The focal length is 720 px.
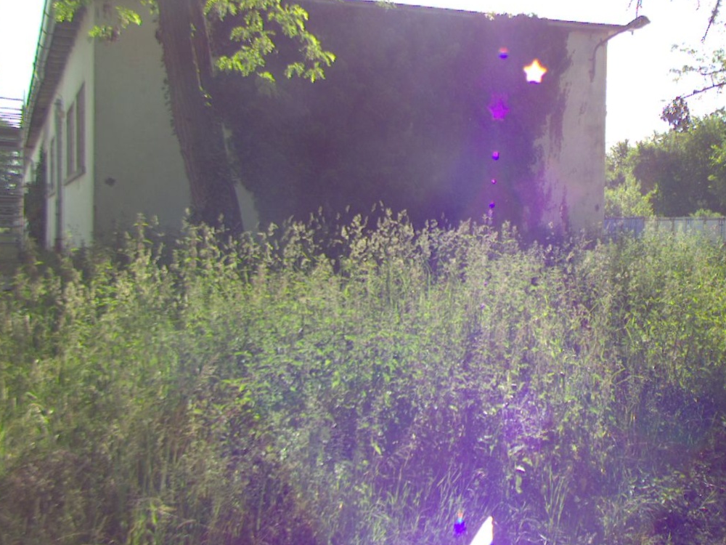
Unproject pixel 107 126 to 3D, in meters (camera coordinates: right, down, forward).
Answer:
(-3.56, -2.01, 10.94)

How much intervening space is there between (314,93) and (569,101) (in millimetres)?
5629

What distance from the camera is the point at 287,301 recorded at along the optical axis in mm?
5194

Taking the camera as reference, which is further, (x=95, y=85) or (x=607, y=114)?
(x=607, y=114)

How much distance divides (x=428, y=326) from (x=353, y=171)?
25.8 feet

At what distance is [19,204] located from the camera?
68.7 feet

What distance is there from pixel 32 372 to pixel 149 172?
7347mm

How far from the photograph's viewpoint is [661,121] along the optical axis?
41.5 feet

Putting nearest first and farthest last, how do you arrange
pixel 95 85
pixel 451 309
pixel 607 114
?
pixel 451 309 → pixel 95 85 → pixel 607 114

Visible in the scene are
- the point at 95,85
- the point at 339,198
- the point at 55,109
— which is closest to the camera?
the point at 95,85

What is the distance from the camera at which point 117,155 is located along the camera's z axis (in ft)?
36.2

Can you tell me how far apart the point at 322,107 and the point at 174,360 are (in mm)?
8133

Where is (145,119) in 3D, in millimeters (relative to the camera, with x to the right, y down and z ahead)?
(-3103, -2158, 11135)

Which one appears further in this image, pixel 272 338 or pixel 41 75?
pixel 41 75

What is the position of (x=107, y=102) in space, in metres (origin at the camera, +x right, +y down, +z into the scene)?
(-3.56, -2.34, 10.93)

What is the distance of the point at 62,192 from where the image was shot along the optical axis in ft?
53.3

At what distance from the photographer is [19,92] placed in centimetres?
2073

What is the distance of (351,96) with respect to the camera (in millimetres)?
12059

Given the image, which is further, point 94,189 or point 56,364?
point 94,189

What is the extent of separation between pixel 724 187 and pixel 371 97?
55.2 meters

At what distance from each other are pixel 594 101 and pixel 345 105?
19.0ft

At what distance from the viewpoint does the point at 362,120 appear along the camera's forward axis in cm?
1230

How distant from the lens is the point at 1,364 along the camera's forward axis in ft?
14.5
